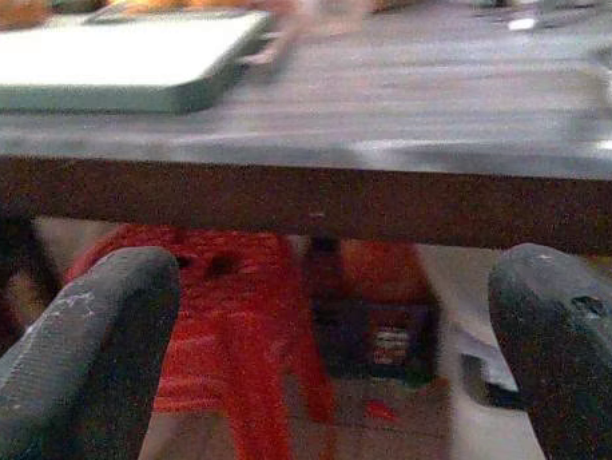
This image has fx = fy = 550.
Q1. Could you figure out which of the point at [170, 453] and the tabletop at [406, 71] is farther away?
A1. Of the point at [170, 453] and the tabletop at [406, 71], the one with the larger depth is the point at [170, 453].

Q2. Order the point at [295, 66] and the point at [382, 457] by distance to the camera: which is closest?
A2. Between the point at [382, 457] and the point at [295, 66], the nearer to the camera turns out to be the point at [295, 66].

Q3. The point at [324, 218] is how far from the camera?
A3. The point at [324, 218] sits 37.7 centimeters from the camera.

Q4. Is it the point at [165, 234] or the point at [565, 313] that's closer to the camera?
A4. Between the point at [165, 234] and the point at [565, 313], the one more in the foreground is the point at [565, 313].

